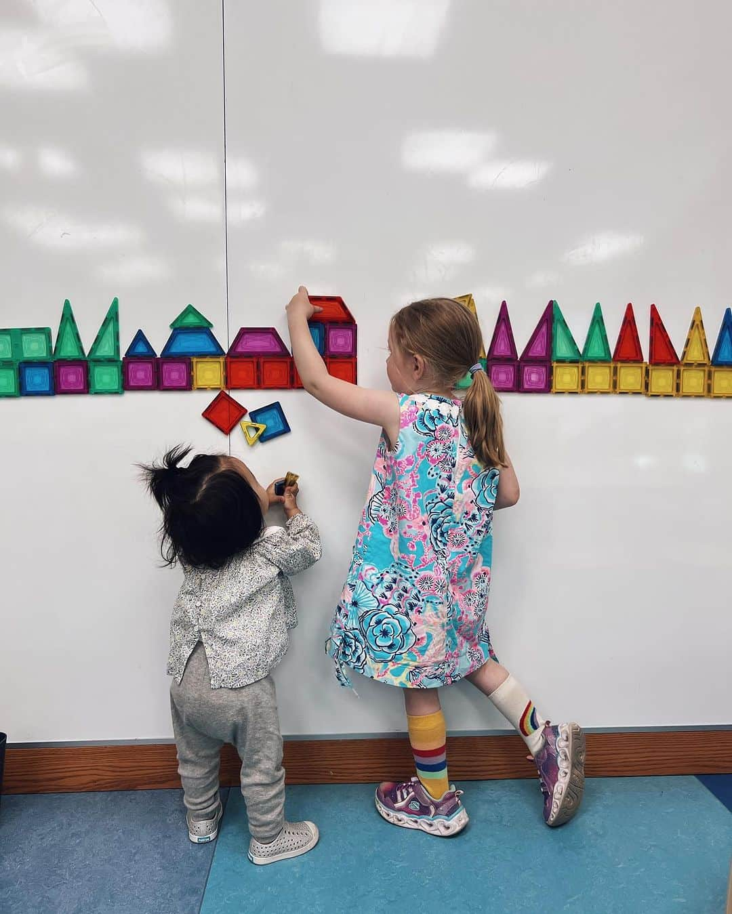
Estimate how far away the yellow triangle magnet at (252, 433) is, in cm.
137.7
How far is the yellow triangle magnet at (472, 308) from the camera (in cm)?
137.4
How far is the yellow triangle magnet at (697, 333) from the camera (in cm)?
142.7
